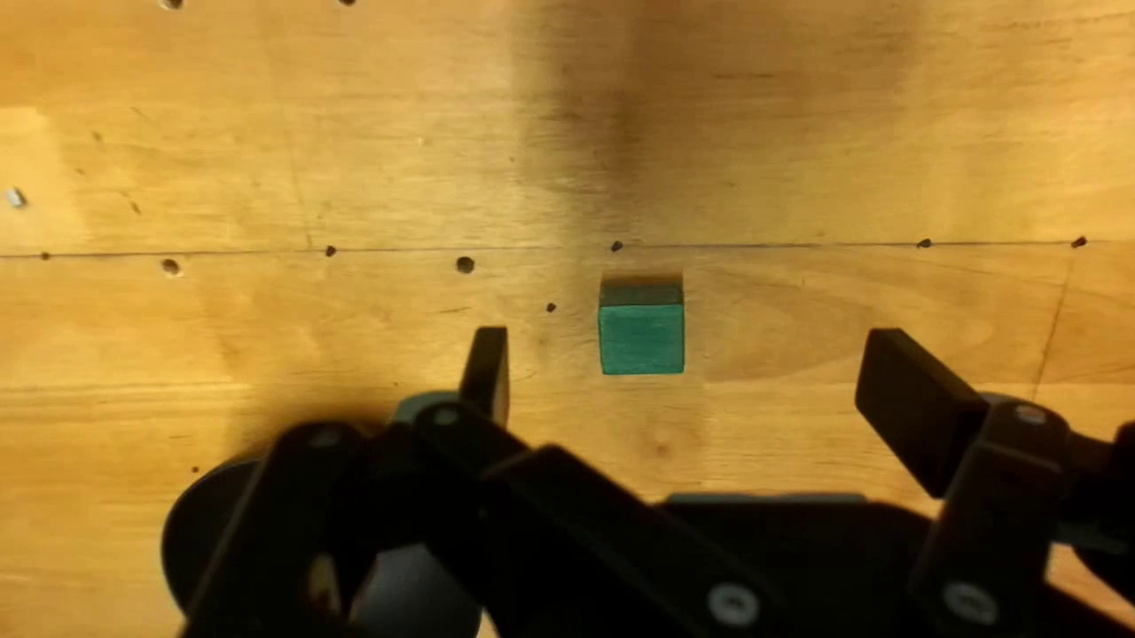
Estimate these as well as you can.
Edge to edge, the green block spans 4 centimeters.
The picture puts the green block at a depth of 32 centimeters.
